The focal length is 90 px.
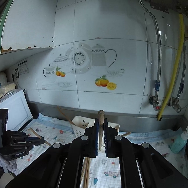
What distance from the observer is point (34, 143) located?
0.581ft

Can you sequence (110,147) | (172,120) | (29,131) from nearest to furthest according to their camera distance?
1. (110,147)
2. (172,120)
3. (29,131)

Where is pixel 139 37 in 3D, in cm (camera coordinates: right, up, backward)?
(18.7, 24.4, -28.2)

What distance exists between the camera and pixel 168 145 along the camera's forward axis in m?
0.29

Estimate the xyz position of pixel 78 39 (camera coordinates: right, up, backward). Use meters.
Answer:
(-0.078, 0.259, -0.357)

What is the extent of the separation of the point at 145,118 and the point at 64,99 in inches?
18.16

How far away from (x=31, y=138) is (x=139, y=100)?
0.47m

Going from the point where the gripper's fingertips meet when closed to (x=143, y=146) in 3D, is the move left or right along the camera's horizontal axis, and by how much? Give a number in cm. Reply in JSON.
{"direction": "right", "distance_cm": 3.3}

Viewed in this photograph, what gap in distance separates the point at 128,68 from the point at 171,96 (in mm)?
256

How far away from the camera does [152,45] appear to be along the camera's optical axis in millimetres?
279

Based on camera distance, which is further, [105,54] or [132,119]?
[132,119]

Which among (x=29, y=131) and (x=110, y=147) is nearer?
(x=110, y=147)

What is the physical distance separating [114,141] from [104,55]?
357mm

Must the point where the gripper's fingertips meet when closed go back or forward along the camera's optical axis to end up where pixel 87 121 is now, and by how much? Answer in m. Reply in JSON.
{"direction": "forward", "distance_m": 0.255}

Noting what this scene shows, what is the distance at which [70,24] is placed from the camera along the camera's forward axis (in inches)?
13.12

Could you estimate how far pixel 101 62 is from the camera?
376mm

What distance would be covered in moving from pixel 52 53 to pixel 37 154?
54.3cm

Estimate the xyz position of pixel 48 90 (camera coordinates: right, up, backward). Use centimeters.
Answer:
(-29.3, 2.8, -52.3)

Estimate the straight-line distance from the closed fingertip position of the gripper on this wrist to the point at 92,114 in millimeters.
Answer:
344

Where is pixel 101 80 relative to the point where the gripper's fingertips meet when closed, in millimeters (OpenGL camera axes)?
(25, 103, -283)

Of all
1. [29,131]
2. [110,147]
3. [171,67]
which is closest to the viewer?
[110,147]

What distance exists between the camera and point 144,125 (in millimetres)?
403

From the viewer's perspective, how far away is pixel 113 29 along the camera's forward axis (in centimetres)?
30.2

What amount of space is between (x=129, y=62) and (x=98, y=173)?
0.48 meters

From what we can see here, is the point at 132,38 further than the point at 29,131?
No

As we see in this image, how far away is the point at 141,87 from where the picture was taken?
1.201 feet

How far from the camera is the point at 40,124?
52.7 centimetres
